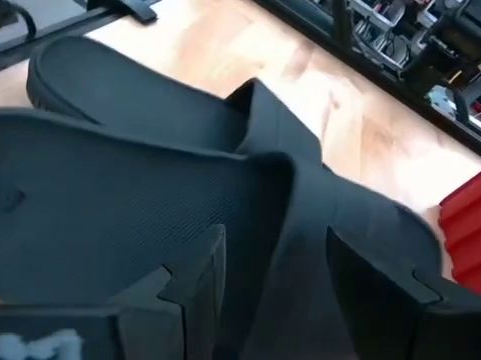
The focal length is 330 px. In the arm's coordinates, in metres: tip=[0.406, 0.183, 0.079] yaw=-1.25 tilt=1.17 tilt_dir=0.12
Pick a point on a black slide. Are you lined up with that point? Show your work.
Black slide: at (63, 201)
Where the gripper would land if lowered straight down: (273, 238)
Offset right in the picture ≈ -0.072 m
Offset up in the picture ≈ 0.023 m
Picture right, in the arm's axes = (cos(yaw), sin(yaw)) = (cos(-1.25), sin(-1.25)) = (0.315, -0.949)
Picture up, in the arm's axes = (-sin(yaw), cos(yaw)) = (0.949, 0.315)
Move = offset right × picture right + offset up × picture up = -0.072 × (0.315, -0.949) + 0.023 × (0.949, 0.315) = (-0.001, 0.076) m
Goal = tip + move = (0.406, 0.183) + (-0.001, 0.076) = (0.405, 0.259) m
Distance to move = √((-0.001)² + 0.076²) = 0.076 m
Lined up (within 0.02 m)? 0.076 ≥ 0.02, so no
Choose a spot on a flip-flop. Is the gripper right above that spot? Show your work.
Flip-flop: at (89, 84)
Where the gripper would land if lowered straight down: (273, 238)
Offset right in the picture ≈ -0.093 m
Offset up in the picture ≈ 0.124 m
Picture right, in the arm's axes = (cos(yaw), sin(yaw)) = (cos(-1.25), sin(-1.25)) = (0.315, -0.949)
Picture up, in the arm's axes = (-sin(yaw), cos(yaw)) = (0.949, 0.315)
Move = offset right × picture right + offset up × picture up = -0.093 × (0.315, -0.949) + 0.124 × (0.949, 0.315) = (0.088, 0.127) m
Goal = tip + move = (0.406, 0.183) + (0.088, 0.127) = (0.494, 0.310) m
Distance to move = √(0.088² + 0.127²) = 0.155 m
Lined up (within 0.02 m)? 0.155 ≥ 0.02, so no
